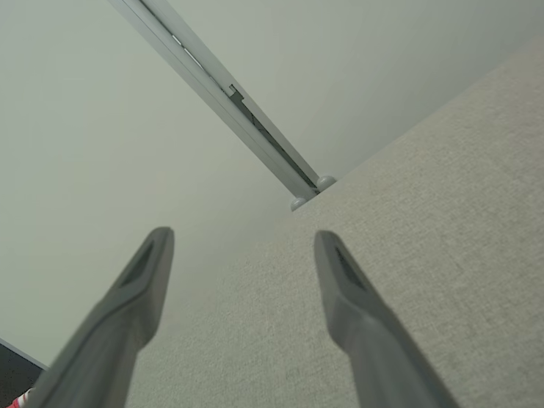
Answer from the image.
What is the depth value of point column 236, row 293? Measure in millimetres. 385 millimetres
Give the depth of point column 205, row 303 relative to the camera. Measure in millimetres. 420 millimetres
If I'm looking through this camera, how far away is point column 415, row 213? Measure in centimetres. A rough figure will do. 29 centimetres
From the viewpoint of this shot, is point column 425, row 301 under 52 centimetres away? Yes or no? yes
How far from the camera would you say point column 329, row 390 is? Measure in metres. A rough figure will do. 0.22 metres
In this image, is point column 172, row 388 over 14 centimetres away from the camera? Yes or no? yes
